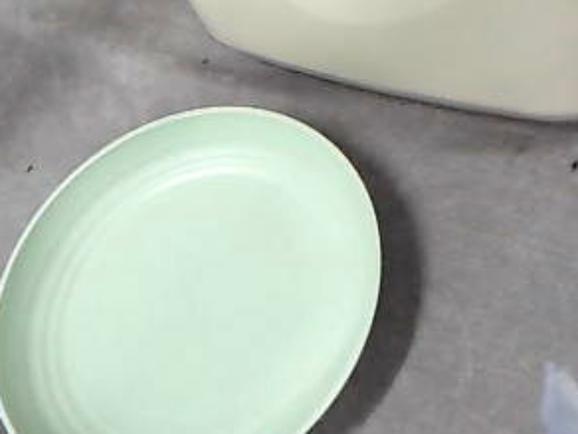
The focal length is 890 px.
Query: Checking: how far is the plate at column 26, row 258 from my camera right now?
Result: 449 mm
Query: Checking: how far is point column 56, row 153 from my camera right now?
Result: 508 mm
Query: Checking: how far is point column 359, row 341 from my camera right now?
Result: 357 mm
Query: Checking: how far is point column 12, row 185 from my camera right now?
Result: 507 mm
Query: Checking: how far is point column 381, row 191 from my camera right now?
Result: 418 mm
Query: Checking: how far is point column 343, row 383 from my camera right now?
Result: 351 mm
